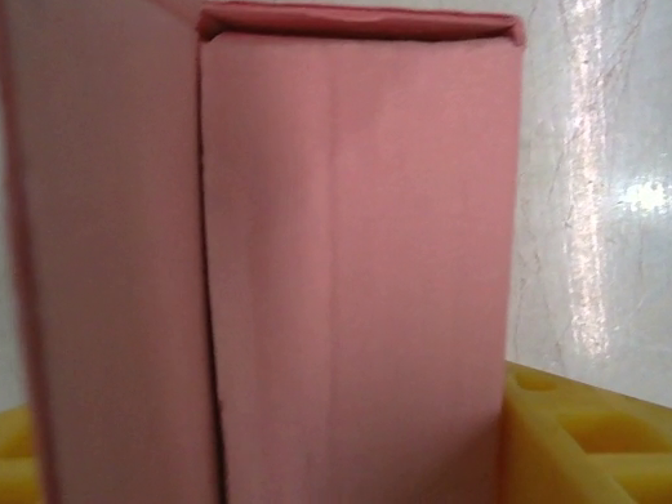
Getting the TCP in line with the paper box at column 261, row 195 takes 0.01 m left and 0.05 m up.
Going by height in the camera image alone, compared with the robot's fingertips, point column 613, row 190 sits higher.
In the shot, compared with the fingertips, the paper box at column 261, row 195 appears higher.
